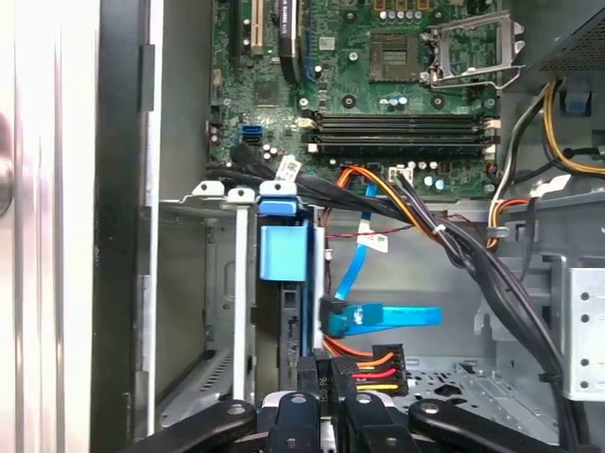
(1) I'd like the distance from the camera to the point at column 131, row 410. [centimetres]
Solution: 16.8cm.
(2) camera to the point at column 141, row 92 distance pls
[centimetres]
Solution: 17.2cm.
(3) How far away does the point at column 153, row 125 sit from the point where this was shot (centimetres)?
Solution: 17.6cm.
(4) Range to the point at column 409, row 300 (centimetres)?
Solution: 33.4cm.
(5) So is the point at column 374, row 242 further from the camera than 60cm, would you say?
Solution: Nope.
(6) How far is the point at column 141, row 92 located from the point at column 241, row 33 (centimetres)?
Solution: 18.6cm.
